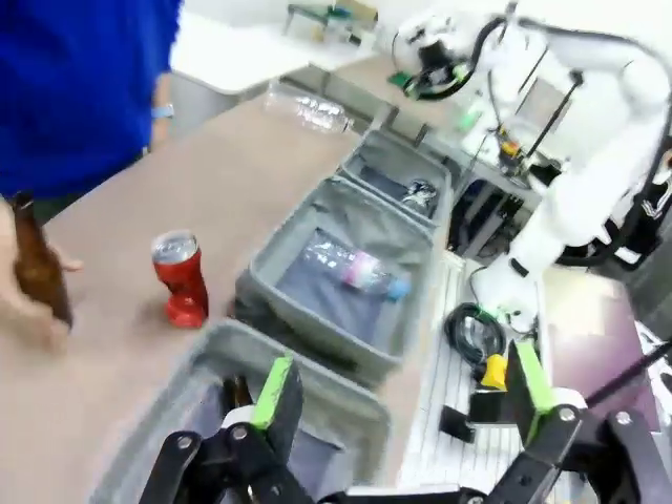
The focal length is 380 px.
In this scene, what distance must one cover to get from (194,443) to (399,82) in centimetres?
229.5

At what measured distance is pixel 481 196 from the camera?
214.2 cm

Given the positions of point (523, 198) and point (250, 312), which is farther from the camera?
point (523, 198)

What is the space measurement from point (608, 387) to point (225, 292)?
24.67 inches

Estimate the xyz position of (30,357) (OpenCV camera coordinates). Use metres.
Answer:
(-0.345, 0.113, 0.320)

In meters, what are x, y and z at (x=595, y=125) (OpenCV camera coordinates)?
(2.107, -1.072, 2.451)

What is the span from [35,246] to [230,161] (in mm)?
487

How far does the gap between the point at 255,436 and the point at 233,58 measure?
4.325 ft

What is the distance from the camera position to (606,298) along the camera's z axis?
1.025 m

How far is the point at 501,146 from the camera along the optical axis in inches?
78.48

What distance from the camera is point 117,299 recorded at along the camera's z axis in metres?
0.423

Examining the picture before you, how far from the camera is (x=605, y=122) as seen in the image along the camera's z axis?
2.397 meters

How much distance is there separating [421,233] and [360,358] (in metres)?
0.276

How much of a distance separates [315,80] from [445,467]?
2995 mm

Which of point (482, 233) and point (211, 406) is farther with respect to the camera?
point (482, 233)

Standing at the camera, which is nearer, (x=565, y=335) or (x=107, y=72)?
(x=107, y=72)

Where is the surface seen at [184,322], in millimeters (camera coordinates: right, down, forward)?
(-181, 78, 426)

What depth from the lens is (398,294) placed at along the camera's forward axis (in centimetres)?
59.1

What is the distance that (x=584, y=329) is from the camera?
0.893 metres

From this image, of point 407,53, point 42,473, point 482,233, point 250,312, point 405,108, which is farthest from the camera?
point 482,233

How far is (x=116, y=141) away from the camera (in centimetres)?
53.7

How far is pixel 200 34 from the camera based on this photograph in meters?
1.222

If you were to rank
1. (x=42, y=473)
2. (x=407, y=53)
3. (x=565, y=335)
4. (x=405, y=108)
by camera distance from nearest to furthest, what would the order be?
(x=42, y=473)
(x=407, y=53)
(x=565, y=335)
(x=405, y=108)
